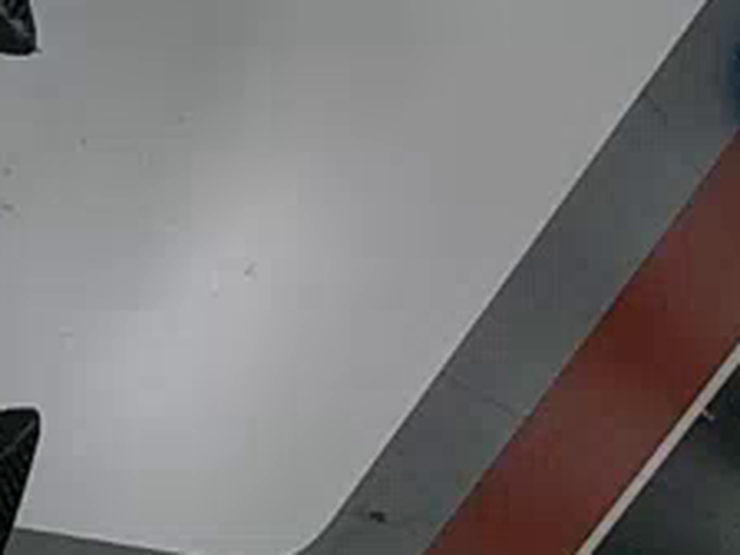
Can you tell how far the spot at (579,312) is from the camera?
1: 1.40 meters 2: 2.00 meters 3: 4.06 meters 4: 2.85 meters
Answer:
2
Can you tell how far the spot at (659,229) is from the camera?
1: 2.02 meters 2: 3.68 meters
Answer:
1
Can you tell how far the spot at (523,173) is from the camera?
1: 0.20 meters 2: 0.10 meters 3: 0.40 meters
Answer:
3
